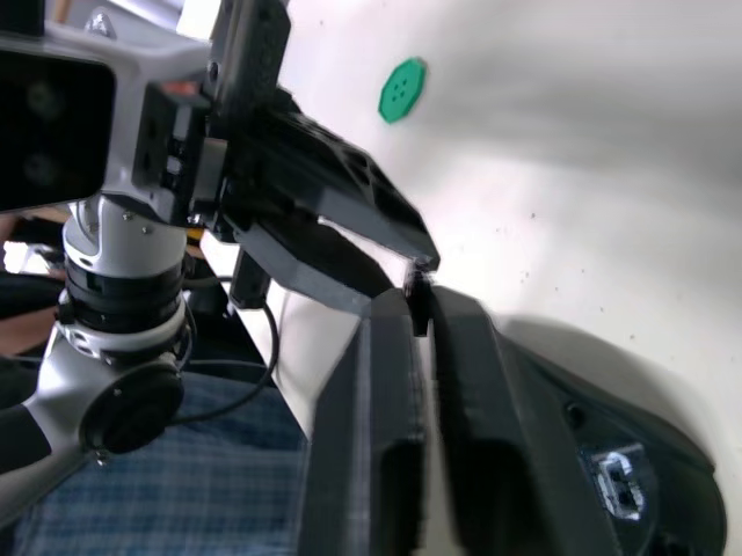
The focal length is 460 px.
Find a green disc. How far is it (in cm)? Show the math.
Position in the image: (402, 90)
Edge pixels: (385, 121), (420, 58)
Span in pixels = sqrt((420 - 385)^2 + (121 - 58)^2) = 72 px
Real span ≈ 4.7 cm
Depth = focal length * real span / span in pixels = 460 * 4.7 / 72 = 30.0 cm
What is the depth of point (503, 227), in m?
0.220
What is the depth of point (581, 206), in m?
0.191
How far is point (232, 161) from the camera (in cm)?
13.9
